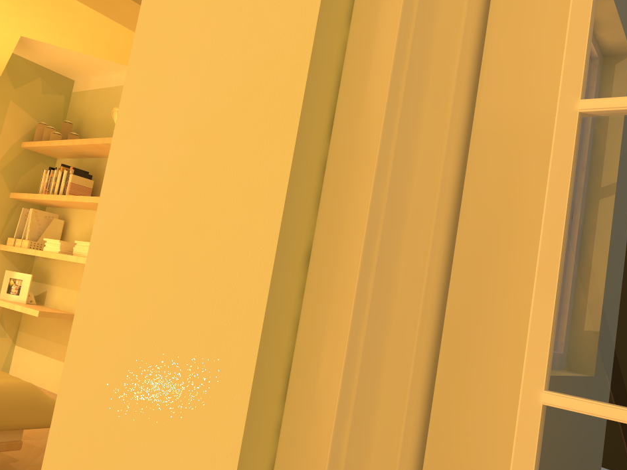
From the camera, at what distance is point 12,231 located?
178 inches

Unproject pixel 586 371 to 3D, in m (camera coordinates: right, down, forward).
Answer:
(0.29, 0.14, 0.62)

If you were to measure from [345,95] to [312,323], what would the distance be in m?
0.27

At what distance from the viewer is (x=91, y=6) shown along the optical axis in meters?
2.88

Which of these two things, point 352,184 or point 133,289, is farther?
point 133,289

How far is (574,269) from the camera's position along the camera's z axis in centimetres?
65

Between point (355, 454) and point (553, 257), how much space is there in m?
0.31

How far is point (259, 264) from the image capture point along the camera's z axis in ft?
2.10

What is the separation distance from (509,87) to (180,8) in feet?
1.49

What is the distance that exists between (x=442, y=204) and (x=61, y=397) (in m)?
0.57

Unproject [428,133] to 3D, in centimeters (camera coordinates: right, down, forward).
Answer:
(14, -12, 72)

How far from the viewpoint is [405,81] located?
681 millimetres

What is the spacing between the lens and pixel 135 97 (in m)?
0.84

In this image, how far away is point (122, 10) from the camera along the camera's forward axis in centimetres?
301

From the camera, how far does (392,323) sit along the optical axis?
69 cm

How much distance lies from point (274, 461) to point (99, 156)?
4.13 metres

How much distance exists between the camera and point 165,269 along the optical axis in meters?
0.73

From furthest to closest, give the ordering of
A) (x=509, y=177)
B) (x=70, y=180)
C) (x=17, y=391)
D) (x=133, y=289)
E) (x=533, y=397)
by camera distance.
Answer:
(x=70, y=180)
(x=17, y=391)
(x=133, y=289)
(x=509, y=177)
(x=533, y=397)

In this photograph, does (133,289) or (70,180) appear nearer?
(133,289)

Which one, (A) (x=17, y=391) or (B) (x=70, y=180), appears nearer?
(A) (x=17, y=391)

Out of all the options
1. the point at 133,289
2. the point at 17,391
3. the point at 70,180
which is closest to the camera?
the point at 133,289

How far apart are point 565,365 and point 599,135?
0.85ft

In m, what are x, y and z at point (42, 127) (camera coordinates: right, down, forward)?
(-2.08, -0.82, 4.53)
